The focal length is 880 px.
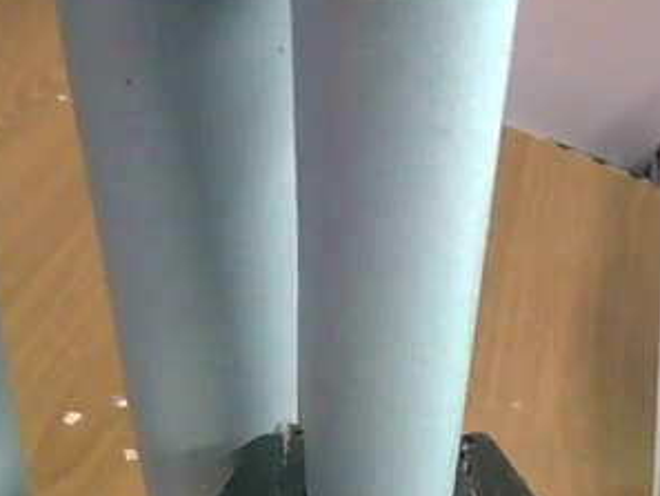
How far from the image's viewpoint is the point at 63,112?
0.526 metres

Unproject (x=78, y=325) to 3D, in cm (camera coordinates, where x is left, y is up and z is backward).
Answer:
(12.0, -3.6, -42.7)

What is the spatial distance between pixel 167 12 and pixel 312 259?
2.4 cm

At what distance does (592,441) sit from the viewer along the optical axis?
45.5 cm

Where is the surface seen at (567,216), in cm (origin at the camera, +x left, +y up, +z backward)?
(-15.9, 2.1, -57.7)

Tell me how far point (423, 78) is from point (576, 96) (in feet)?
2.130

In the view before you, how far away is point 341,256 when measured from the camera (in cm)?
6.4

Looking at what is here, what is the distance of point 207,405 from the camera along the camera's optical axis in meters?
0.094

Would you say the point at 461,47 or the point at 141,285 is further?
the point at 141,285

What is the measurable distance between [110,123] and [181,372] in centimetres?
2.8

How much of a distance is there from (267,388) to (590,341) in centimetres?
44.0

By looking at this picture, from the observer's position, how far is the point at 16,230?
0.459 m

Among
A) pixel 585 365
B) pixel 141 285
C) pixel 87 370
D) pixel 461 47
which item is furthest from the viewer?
pixel 585 365

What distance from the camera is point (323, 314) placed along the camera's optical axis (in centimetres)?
6.8

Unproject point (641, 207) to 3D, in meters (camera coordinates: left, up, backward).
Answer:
(-0.219, 0.028, -0.604)

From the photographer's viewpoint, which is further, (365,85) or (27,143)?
(27,143)

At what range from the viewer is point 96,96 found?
0.078m

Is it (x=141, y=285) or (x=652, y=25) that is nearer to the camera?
(x=141, y=285)

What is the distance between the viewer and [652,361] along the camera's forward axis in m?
0.506

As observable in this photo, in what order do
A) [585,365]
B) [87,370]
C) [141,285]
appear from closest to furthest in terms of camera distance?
[141,285], [87,370], [585,365]

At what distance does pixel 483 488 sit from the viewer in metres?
0.076
